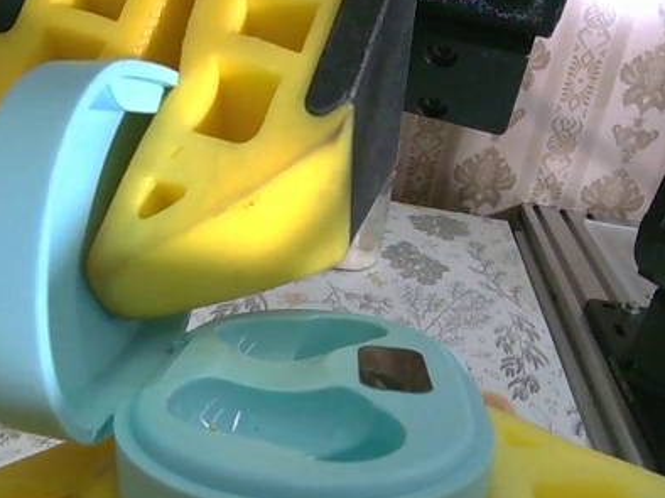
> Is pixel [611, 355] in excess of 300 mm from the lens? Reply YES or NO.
YES.
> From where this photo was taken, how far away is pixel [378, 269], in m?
Roughly 0.56 m.
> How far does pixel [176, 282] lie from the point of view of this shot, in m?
Roughly 0.08 m.
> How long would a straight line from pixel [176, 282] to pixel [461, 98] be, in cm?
Roughly 8 cm.
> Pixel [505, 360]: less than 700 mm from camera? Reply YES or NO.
YES.
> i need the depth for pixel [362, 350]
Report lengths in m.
Roughly 0.08 m.
